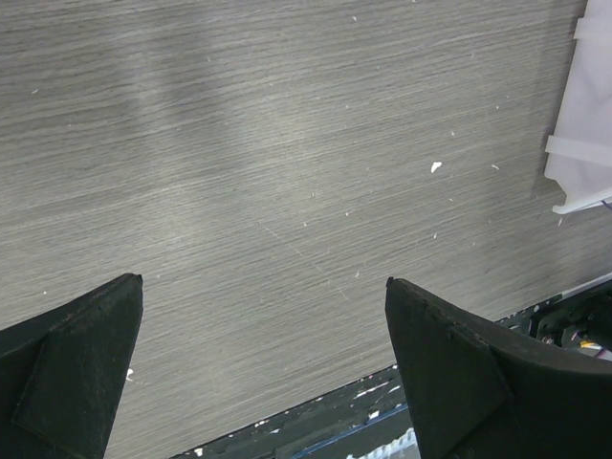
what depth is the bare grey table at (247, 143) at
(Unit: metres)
About 0.259 m
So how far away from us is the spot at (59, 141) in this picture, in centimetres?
About 21.2 cm
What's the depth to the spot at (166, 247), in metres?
About 0.261 m
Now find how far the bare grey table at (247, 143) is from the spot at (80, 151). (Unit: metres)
About 0.097 m
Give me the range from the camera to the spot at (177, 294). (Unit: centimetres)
About 27.7 cm
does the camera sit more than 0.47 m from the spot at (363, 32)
No
